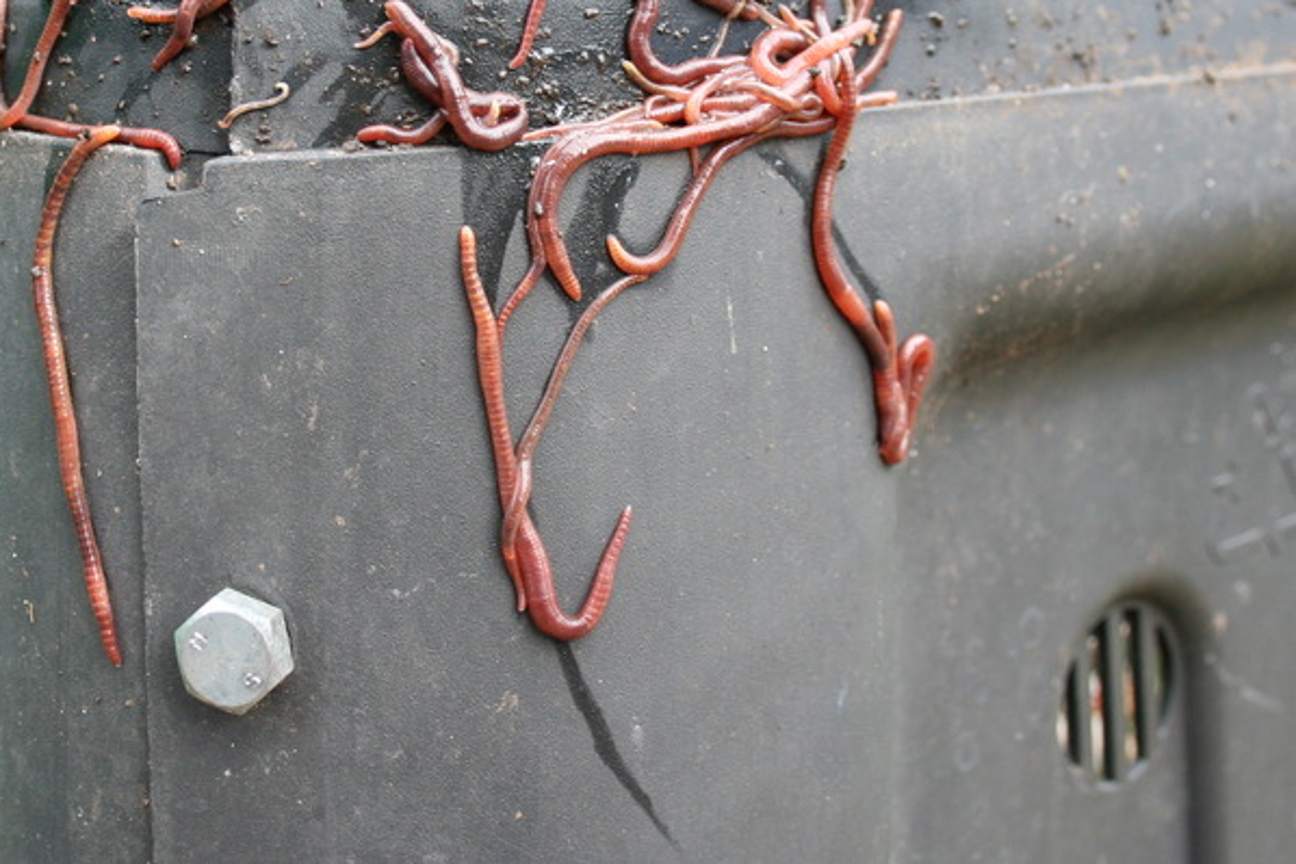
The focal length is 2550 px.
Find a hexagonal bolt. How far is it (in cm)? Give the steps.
Location: (232, 650)
Endpoints: (206, 702), (258, 600)
Apparent span = √((258 − 206)² + (702 − 600)²) = 114 px
Real span ≈ 1.6 cm
Distance = focal length × real span ÷ apparent span = 2550 × 1.6 ÷ 114 = 35.8 cm
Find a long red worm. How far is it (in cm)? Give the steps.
Location: (68, 395)
Endpoints: (72, 148), (111, 663)
Apparent span = √((111 − 72)² + (663 − 148)²) = 516 px
Real span ≈ 7.5 cm
Distance = focal length × real span ÷ apparent span = 2550 × 7.5 ÷ 516 = 37.1 cm
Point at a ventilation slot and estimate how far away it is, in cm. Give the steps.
Location: (1117, 694)
Endpoints: (1095, 780), (1138, 605)
Apparent span = √((1138 − 1095)² + (780 − 605)²) = 180 px
Real span ≈ 3.3 cm
Distance = focal length × real span ÷ apparent span = 2550 × 3.3 ÷ 180 = 46.8 cm
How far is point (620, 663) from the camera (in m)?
0.374
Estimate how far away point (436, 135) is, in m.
0.367
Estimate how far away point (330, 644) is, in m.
0.365
